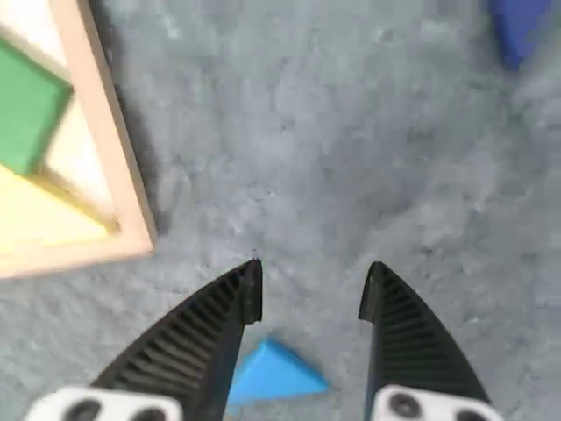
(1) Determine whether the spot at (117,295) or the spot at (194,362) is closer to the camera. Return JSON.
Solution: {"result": "spot at (194,362)"}
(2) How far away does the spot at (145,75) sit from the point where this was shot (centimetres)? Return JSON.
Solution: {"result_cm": 14.2}
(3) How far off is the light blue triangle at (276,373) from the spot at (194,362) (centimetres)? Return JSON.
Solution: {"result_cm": 9.4}
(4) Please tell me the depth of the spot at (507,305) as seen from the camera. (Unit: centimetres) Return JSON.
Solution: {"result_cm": 16.8}
